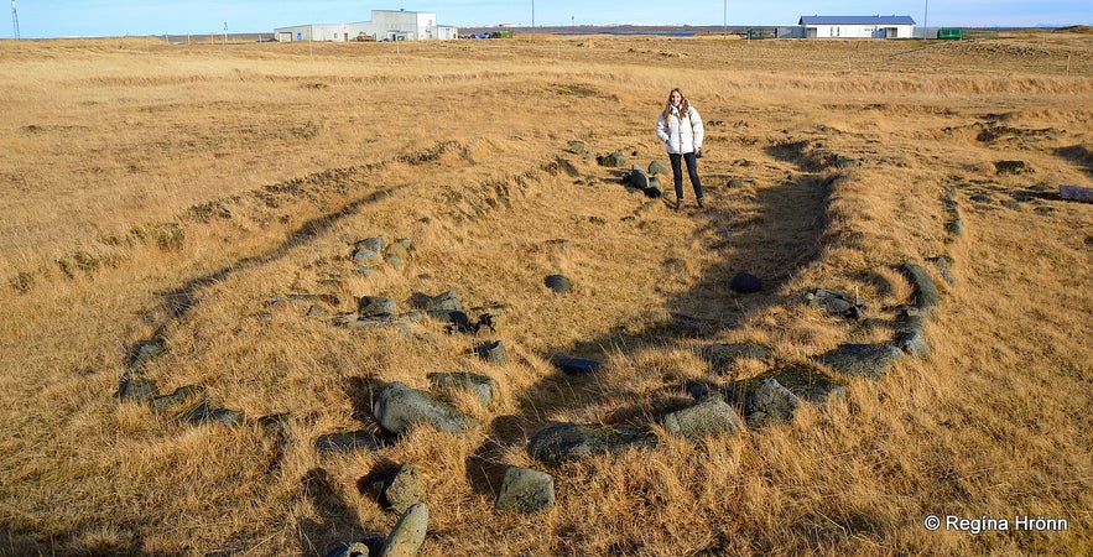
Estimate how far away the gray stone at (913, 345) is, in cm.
695.7
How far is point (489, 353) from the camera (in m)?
7.82
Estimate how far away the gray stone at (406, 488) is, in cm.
518.0
